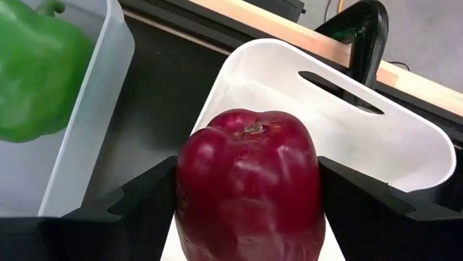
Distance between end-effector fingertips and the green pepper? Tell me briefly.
Approximately 4.8 in.

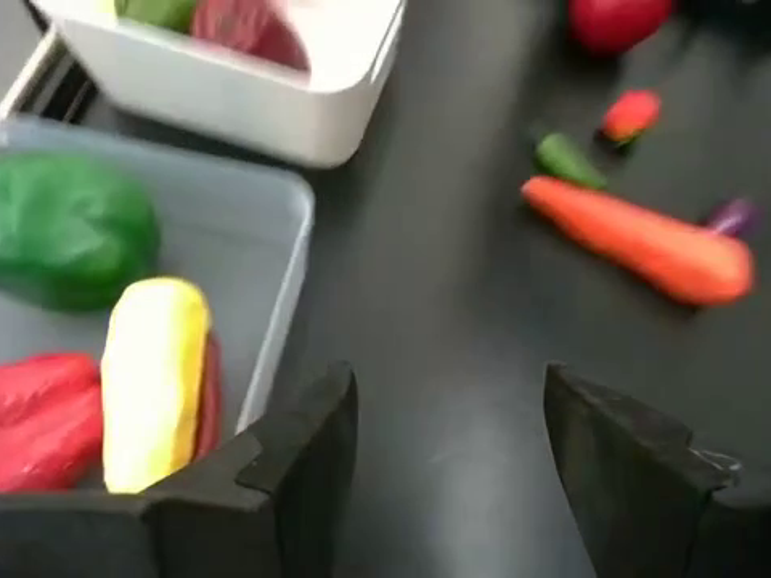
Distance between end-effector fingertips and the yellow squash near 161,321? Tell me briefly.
Approximately 6.4 in.

